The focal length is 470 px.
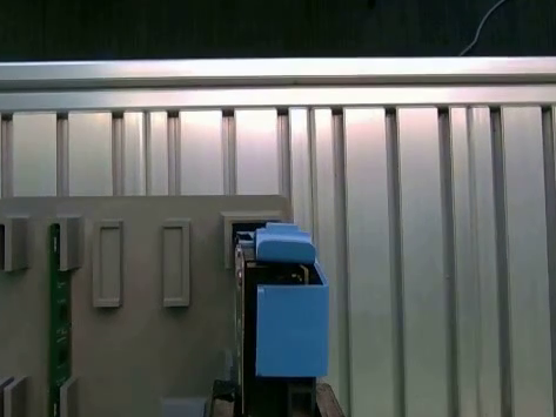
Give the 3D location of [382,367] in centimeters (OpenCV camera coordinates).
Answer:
(7.5, 11.5, 34.4)

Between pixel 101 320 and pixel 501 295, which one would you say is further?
pixel 501 295

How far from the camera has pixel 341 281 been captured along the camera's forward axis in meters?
0.342

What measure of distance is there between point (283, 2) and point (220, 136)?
94.9cm

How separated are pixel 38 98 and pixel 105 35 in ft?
2.954

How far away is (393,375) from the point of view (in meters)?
0.345

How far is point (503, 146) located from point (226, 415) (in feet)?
1.014

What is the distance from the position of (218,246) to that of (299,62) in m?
0.144

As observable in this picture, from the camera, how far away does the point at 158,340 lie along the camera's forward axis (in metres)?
0.316

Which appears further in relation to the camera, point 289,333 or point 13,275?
point 13,275

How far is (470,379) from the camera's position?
0.351 metres

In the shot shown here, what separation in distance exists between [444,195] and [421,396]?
14.8 centimetres

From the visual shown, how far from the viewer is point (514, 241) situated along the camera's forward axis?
356 millimetres

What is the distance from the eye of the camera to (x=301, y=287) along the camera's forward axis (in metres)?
0.123

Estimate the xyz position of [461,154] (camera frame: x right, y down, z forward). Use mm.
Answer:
(135, -40, 352)

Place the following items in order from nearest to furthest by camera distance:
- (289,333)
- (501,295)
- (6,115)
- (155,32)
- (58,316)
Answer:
(289,333) → (58,316) → (6,115) → (501,295) → (155,32)

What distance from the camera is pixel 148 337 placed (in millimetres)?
315

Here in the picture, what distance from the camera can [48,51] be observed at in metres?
1.090

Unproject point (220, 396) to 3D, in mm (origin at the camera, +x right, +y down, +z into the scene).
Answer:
(-17, 57, 139)

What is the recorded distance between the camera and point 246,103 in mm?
332

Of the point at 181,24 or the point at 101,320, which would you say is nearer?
the point at 101,320

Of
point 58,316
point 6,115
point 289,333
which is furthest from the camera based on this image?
point 6,115

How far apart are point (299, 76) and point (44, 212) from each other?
20.2cm
